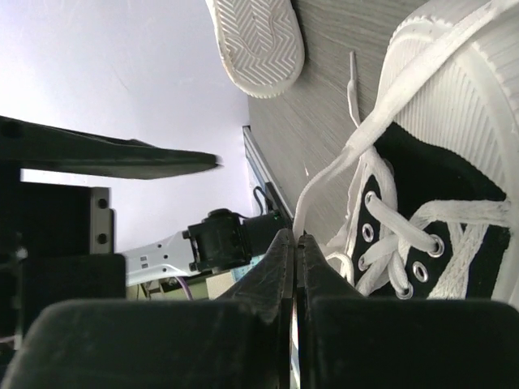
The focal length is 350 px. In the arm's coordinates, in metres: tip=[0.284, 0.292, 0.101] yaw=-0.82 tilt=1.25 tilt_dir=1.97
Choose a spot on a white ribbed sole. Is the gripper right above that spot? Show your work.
White ribbed sole: at (511, 107)
Spot straight below the gripper: (373, 219)
Error right in the picture ≈ 0.041 m
Error up in the picture ≈ 0.063 m
Picture right, in the arm's axes = (cos(yaw), sin(yaw)) = (cos(-0.82), sin(-0.82)) = (0.682, -0.731)
Picture up, in the arm's axes = (-sin(yaw), cos(yaw)) = (0.731, 0.682)
Move = error right · picture right + error up · picture up = 0.041 · (0.682, -0.731) + 0.063 · (0.731, 0.682) = (0.074, 0.013) m
Goal = tip + move = (0.284, 0.292) + (0.074, 0.013) = (0.358, 0.305) m
Distance to move = √(0.074² + 0.013²) = 0.075 m
Lined up (within 0.02 m)? 0.075 ≥ 0.02, so no
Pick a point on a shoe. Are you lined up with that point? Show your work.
Shoe: at (480, 147)
Spot straight below the gripper: (373, 219)
Error right in the picture ≈ 0.038 m
Error up in the picture ≈ 0.049 m
Picture right, in the arm's axes = (cos(yaw), sin(yaw)) = (cos(-0.82), sin(-0.82)) = (0.682, -0.731)
Picture up, in the arm's axes = (-sin(yaw), cos(yaw)) = (0.731, 0.682)
Move = error right · picture right + error up · picture up = 0.038 · (0.682, -0.731) + 0.049 · (0.731, 0.682) = (0.062, 0.006) m
Goal = tip + move = (0.284, 0.292) + (0.062, 0.006) = (0.346, 0.298) m
Distance to move = √(0.062² + 0.006²) = 0.062 m
Lined up (within 0.02 m)? 0.062 ≥ 0.02, so no
